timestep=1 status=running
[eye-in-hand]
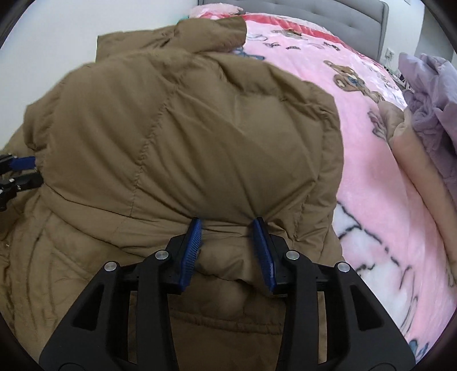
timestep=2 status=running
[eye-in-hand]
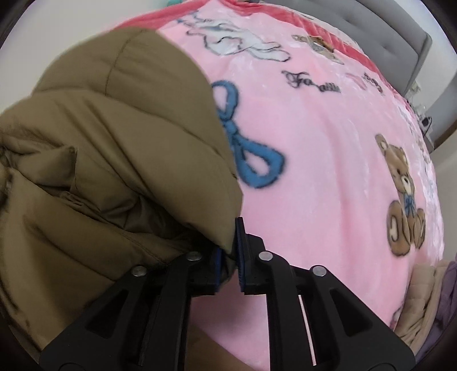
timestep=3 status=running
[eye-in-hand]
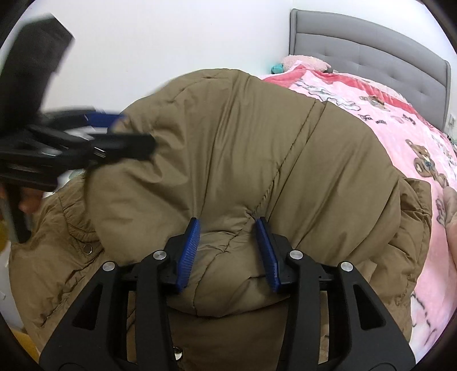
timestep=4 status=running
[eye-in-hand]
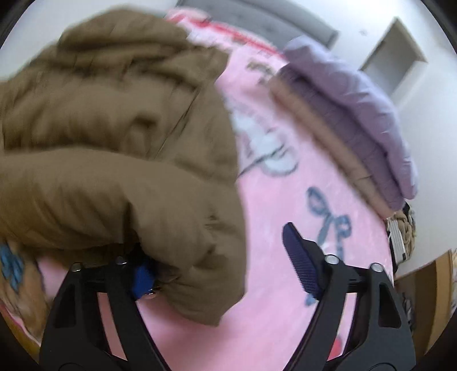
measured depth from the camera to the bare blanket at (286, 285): 156 mm
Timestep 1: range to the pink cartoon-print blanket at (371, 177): 163 mm
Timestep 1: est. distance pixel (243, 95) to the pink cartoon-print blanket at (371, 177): 182 mm
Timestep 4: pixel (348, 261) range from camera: 207 mm
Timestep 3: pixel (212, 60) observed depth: 716 mm
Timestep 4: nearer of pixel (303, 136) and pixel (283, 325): pixel (283, 325)
